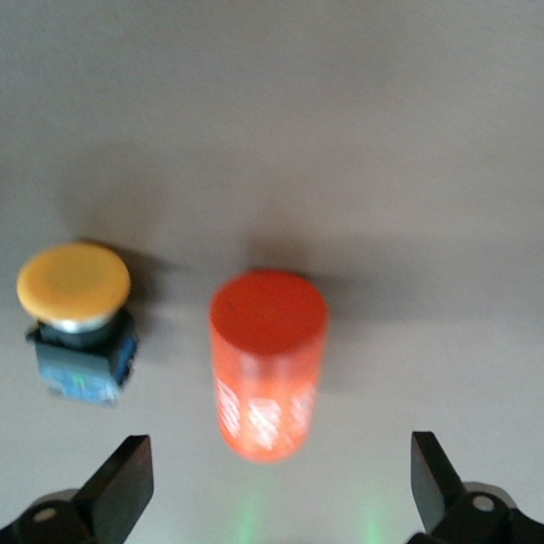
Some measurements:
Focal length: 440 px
Suppose the image were accidentally flipped top-to-bottom. On which side of centre would the yellow-capped button @ <73, 282> then be, left or right?

Left

Which direction, right or left in the image, do you nudge the orange cylinder @ <269, 316> to move it farther from the yellow-capped button @ <73, 282>?

Right

